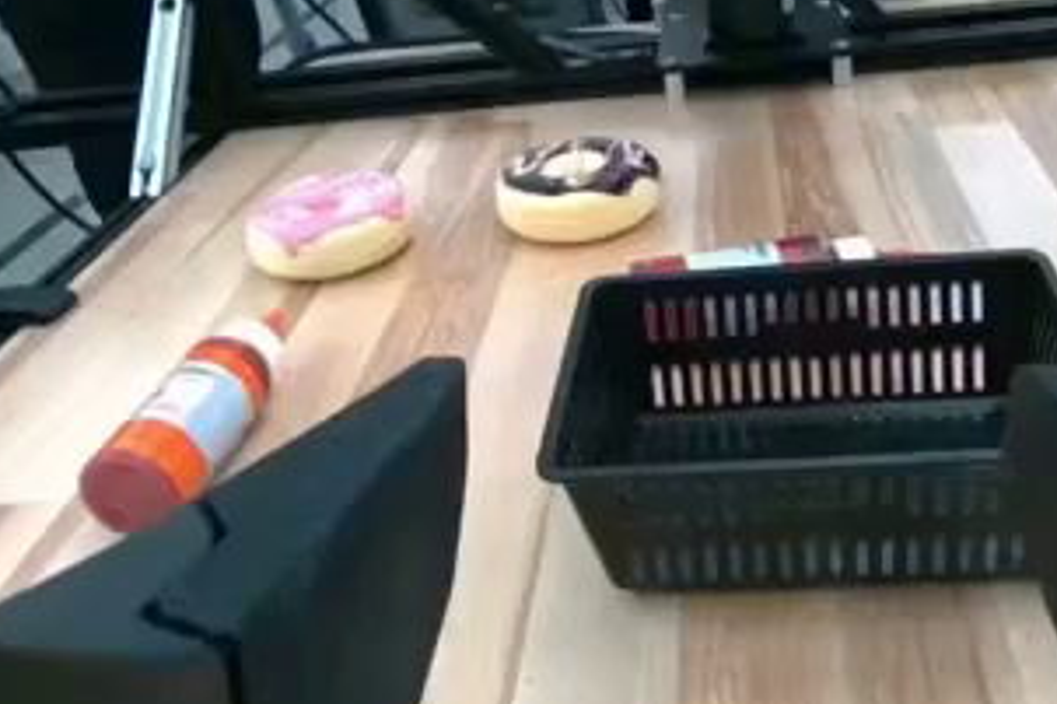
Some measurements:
Prompt: open gripper how much for the pink-frosted donut located at (x=327, y=229)? (in inches) Tell me briefly.
Response: Just about 3.0 inches.

Prompt: How far does the basket located at (x=778, y=418) lie from the point of view of this shot? (in inches) Tell me briefly.
Response: Somewhere near 15.5 inches.

